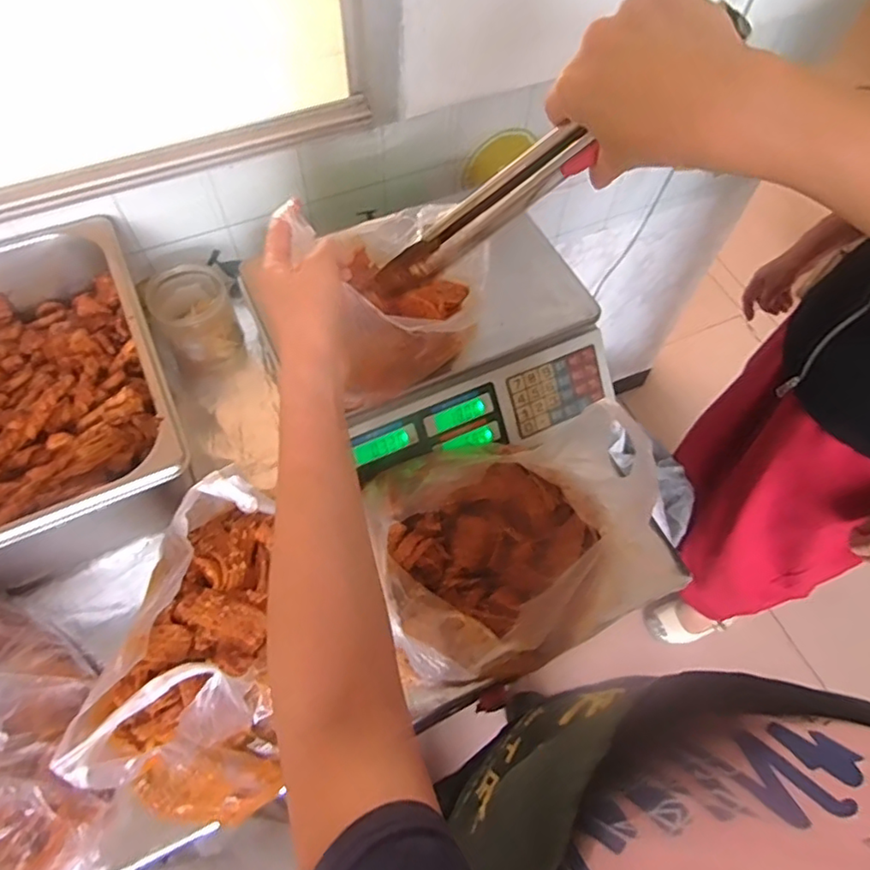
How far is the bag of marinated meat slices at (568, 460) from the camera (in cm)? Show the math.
Edge pixels: (381, 581), (659, 494)
Physical size ~ 26.4 cm
Apparent size = sqrt((659 - 381)**2 + (581 - 494)**2) = 291 px
Focal length ~ 590 px
Distance = focal length * physical size / apparent size = 590 * 26.4 / 291 = 53.5 cm
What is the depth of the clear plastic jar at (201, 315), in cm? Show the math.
Edge pixels: (179, 265), (209, 376)
Physical size ~ 13.6 cm
Apparent size = sqrt((209 - 179)**2 + (376 - 265)**2) = 115 px
Distance = focal length * physical size / apparent size = 590 * 13.6 / 115 = 69.8 cm
